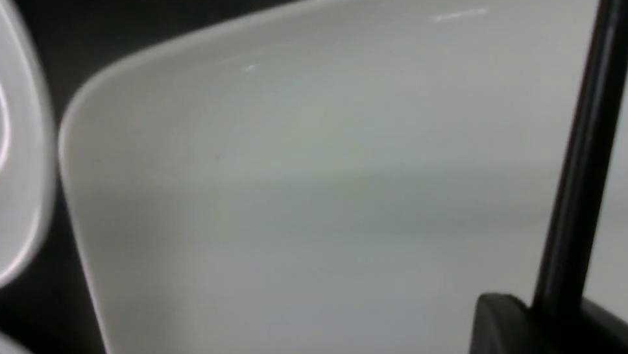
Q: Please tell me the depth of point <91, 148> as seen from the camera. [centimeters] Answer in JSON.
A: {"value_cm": 20.1}
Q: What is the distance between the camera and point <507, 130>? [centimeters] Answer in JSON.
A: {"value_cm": 18.0}
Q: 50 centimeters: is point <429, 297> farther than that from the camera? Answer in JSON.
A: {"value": false}
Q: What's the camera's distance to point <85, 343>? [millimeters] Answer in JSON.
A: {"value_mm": 225}
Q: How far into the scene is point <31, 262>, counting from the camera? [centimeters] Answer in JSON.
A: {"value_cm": 21.7}
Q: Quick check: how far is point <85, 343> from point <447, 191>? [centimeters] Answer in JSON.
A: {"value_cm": 14.7}
